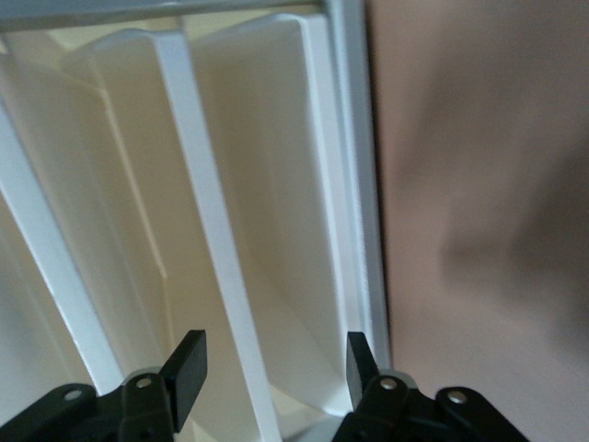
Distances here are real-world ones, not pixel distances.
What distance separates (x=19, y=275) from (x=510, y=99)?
0.311 m

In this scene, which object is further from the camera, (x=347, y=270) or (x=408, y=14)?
(x=347, y=270)

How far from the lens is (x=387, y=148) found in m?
0.181

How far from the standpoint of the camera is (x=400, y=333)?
0.715 ft

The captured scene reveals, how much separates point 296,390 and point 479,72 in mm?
261

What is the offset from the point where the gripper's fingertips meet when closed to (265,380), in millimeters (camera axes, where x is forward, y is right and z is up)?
(29, -7, -23)

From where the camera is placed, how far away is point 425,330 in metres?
0.191

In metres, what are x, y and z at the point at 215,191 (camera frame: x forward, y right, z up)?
(0.166, -0.038, 0.015)

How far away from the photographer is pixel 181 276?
499mm

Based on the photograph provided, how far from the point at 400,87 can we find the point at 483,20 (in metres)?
0.048

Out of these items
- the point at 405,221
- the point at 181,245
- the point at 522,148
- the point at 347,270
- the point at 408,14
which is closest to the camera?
the point at 522,148

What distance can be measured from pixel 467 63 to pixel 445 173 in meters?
0.042

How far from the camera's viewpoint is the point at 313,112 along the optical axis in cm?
18.8

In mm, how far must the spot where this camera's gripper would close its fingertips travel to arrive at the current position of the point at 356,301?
74

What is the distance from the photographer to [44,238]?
0.448ft

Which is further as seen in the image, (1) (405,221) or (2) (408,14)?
(1) (405,221)

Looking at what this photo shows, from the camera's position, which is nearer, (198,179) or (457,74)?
(457,74)

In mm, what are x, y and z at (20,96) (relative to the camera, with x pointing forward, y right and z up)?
(138, -108, 50)

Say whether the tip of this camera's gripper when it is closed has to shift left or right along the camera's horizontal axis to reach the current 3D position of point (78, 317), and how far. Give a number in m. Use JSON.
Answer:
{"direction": "left", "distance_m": 0.081}

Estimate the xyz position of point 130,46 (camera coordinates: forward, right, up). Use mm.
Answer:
(160, -76, 81)

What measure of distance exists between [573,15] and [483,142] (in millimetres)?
43

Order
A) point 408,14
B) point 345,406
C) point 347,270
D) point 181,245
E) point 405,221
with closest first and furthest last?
1. point 408,14
2. point 405,221
3. point 347,270
4. point 345,406
5. point 181,245

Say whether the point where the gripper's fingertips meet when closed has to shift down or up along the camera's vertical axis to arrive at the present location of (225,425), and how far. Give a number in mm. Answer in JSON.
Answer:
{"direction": "down", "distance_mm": 85}

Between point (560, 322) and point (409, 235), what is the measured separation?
0.253 feet

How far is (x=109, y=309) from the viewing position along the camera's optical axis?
17.4 centimetres

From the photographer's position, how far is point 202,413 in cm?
27.3

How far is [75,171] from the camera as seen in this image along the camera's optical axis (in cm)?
19.0
